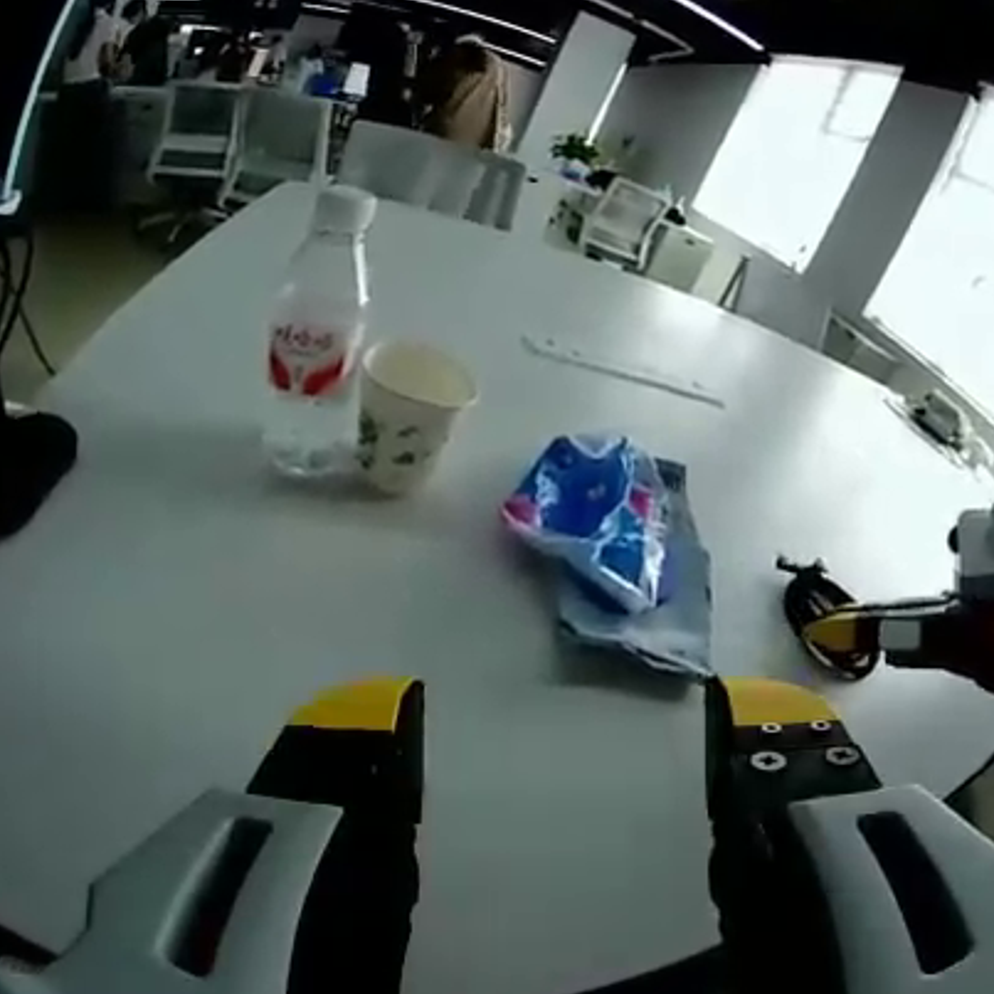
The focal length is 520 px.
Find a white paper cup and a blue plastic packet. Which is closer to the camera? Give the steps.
White paper cup: pixel (393, 452), depth ≈ 29.6 cm
Blue plastic packet: pixel (585, 506), depth ≈ 35.0 cm
Compare the depths: 29.6 < 35.0
Answer: white paper cup
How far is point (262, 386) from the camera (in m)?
0.349
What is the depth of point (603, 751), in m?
0.234
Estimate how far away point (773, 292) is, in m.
1.605
